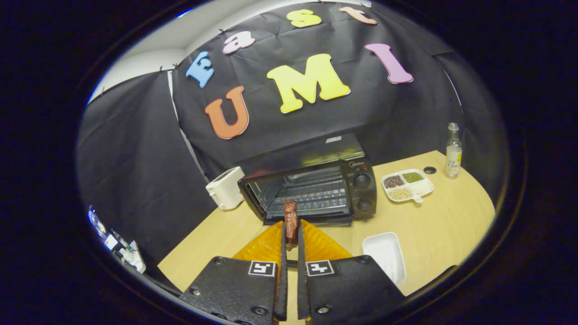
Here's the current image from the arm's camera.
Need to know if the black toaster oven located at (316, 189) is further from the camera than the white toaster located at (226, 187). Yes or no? No.
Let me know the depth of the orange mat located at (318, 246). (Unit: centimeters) Around 9.0 centimeters.
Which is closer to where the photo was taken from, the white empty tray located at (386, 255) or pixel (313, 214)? That would be the white empty tray located at (386, 255).
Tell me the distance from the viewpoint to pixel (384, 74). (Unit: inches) Depth: 17.6 inches.
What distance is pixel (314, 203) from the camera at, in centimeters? Depth: 42.4 centimeters.
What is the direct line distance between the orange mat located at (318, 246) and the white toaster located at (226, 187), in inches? They're about 23.9 inches apart.
